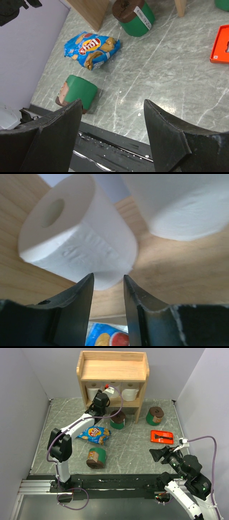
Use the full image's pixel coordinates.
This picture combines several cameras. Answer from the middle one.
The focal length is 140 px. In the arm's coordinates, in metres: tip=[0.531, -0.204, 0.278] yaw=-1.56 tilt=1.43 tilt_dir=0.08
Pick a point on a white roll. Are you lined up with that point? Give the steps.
White roll: at (77, 235)
Going straight down, the gripper lands at: (124, 289)
Offset right in the picture ≈ 0.001 m
Offset up in the picture ≈ 0.015 m
Picture right, in the arm's axes = (cos(yaw), sin(yaw)) = (cos(-1.56), sin(-1.56)) = (0.011, -1.000)
Picture up, in the arm's axes = (-sin(yaw), cos(yaw)) = (1.000, 0.011)
Move = offset right × picture right + offset up × picture up = 0.001 × (0.011, -1.000) + 0.015 × (1.000, 0.011) = (0.015, -0.001) m
New position = tip + move = (0.531, -0.204) + (0.015, -0.001) = (0.546, -0.205) m
Length of the move = √(0.015² + (-0.001)²) = 0.015 m
Lined up (within 0.02 m)? 0.015 < 0.02, so yes
